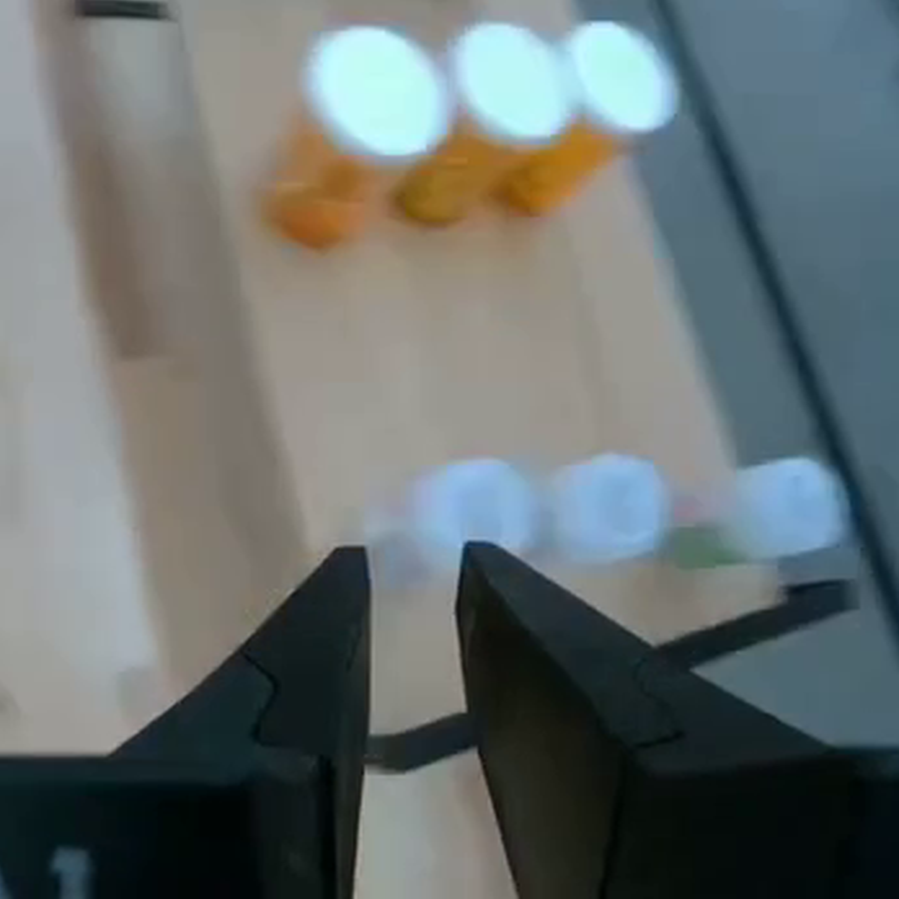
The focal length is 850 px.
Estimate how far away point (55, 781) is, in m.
0.04
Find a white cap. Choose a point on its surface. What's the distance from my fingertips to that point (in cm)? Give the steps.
Where the fingertips would meet: at (416, 585), depth ≈ 10.9 cm
White cap: at (378, 96), depth ≈ 25.5 cm
Forward = object depth − fingertip depth = 25.5 − 10.9 = 14.6 cm
Right of the fingertips ≈ 0.3 cm
Down from the fingertips ≈ -12.3 cm
Straight-line distance = √(forward² + right² + down²) = √(14.6² + 0.3² + (-12.3)²) = 19.1 cm
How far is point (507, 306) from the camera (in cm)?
33.6
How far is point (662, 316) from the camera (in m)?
0.36
